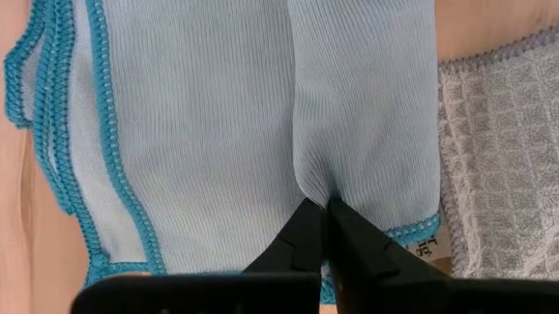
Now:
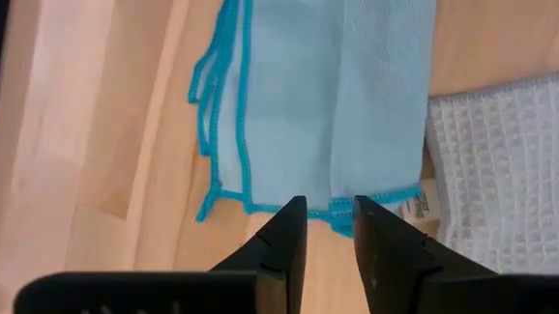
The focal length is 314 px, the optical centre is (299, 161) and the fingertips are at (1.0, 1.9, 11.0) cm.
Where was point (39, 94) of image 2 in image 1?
out of view
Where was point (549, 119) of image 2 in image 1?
out of view
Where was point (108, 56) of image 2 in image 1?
out of view
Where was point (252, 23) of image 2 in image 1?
out of view
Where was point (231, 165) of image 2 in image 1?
[118, 224]
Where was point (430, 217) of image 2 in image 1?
[439, 254]
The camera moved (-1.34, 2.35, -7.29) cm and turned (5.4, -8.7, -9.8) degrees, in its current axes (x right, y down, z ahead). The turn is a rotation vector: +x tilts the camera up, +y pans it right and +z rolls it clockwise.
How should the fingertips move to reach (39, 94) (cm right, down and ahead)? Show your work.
In image 1: out of view, so can't triangulate
Depth ≈ 24.0 cm
Right of the camera ≈ -20.2 cm
Down from the camera ≈ -5.2 cm
Offset = (right, down, depth) - fingertips = (-20.2, -5.2, 24.0) - (1.0, 1.9, 11.0) = (-21.2, -7.1, 13.0) cm
If I closed now, would that point be between the fingertips? no
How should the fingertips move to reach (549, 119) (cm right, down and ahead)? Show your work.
In image 1: out of view, so can't triangulate
Depth ≈ 15.9 cm
Right of the camera ≈ 12.8 cm
Down from the camera ≈ -2.2 cm
Offset = (right, down, depth) - fingertips = (12.8, -2.2, 15.9) - (1.0, 1.9, 11.0) = (11.8, -4.1, 4.9) cm
If I closed now, would that point be between the fingertips? no
